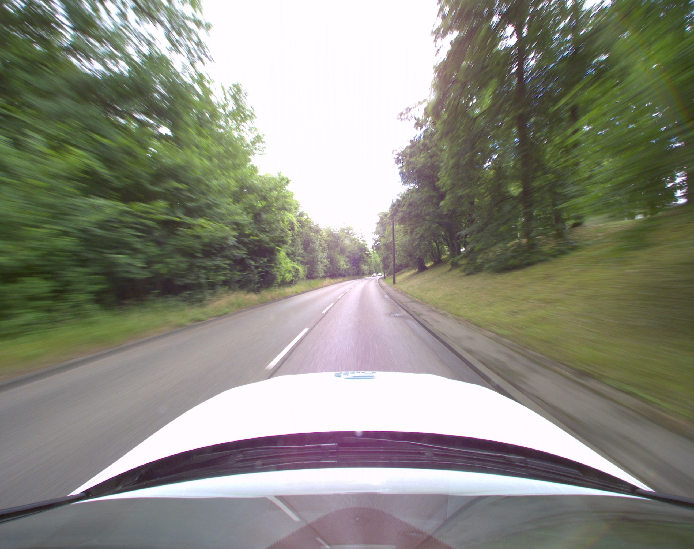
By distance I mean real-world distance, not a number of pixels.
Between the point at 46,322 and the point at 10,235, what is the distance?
1.93 metres

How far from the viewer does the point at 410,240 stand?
3091 centimetres

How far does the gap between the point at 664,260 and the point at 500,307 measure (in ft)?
11.5

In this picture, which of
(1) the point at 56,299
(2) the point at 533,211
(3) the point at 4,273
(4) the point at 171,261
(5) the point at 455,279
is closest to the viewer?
(3) the point at 4,273

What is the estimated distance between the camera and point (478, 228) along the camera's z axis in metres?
14.3

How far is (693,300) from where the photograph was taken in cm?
424

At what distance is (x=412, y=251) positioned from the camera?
33.0 metres

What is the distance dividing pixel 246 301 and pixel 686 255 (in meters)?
13.7

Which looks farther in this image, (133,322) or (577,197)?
(133,322)

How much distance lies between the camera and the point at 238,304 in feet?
35.9

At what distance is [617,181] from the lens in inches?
150

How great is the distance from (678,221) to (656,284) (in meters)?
5.11

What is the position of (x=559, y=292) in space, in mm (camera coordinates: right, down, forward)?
(5454, 495, 6817)

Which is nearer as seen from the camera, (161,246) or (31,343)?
(31,343)

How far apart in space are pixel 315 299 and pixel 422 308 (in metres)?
7.26

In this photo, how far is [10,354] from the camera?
404 cm

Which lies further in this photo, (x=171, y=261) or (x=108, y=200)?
(x=171, y=261)

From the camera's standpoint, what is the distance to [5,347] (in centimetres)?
402

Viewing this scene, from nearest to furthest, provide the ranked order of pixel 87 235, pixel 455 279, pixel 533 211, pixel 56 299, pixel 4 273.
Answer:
pixel 4 273 < pixel 56 299 < pixel 87 235 < pixel 533 211 < pixel 455 279

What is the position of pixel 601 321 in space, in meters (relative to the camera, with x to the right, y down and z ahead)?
(4.47, 0.86, 4.65)

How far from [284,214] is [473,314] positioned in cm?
1130

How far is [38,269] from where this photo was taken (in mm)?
5287

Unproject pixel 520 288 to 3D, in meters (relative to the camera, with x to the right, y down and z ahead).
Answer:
(5.48, 0.49, 8.43)
